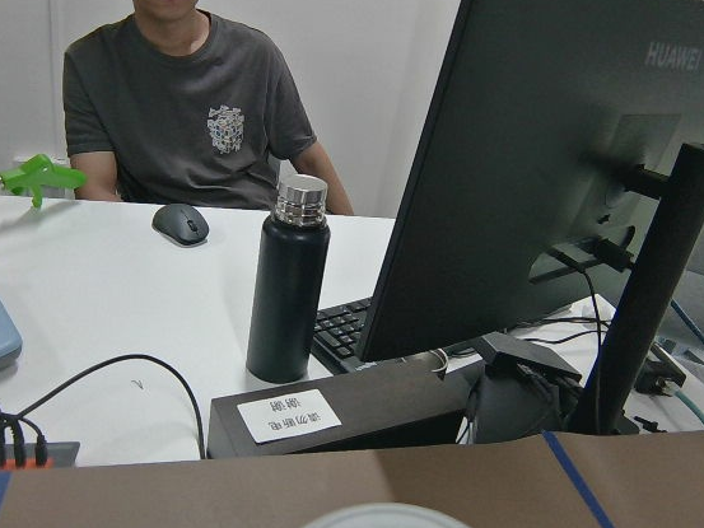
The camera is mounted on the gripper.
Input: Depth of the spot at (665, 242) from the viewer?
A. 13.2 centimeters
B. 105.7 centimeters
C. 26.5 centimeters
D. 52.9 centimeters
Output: D.
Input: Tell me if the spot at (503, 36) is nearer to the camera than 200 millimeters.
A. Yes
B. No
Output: B.
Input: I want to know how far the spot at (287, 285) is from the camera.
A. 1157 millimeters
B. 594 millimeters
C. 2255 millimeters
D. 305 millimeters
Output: B.
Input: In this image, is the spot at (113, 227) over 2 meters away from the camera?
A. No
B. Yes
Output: A.
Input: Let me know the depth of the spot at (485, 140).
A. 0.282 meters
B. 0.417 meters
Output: B.
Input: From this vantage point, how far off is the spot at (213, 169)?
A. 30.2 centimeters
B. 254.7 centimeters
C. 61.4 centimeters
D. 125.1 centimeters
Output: D.
